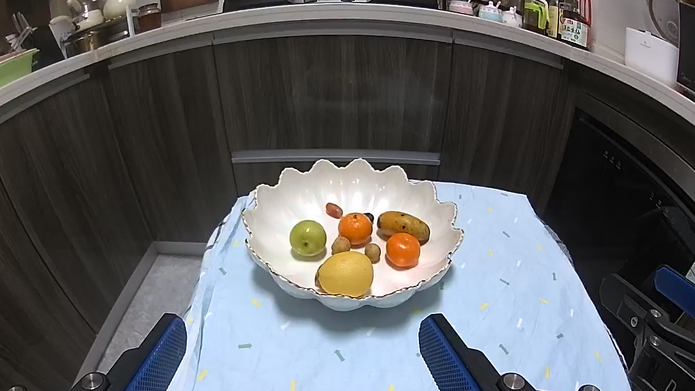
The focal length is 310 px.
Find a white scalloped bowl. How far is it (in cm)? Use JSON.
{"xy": [439, 211], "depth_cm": 41.3}
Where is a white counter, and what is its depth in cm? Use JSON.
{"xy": [332, 17], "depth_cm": 57.5}
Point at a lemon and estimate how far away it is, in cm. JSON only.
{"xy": [346, 274], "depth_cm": 33.2}
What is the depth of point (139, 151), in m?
0.86
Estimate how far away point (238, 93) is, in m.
0.73
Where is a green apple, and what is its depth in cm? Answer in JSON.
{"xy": [307, 240], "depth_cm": 39.5}
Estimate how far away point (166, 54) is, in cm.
66.7
